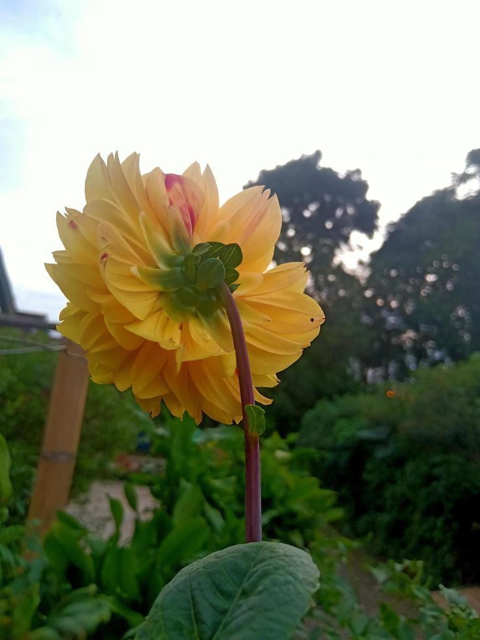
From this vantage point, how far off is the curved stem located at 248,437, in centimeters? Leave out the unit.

36.7

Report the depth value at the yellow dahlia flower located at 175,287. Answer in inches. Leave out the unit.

16.2

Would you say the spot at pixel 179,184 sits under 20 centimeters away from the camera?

no

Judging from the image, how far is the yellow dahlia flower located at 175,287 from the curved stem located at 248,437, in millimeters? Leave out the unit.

93

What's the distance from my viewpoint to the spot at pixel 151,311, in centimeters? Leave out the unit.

40.7

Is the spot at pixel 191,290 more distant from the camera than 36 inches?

no

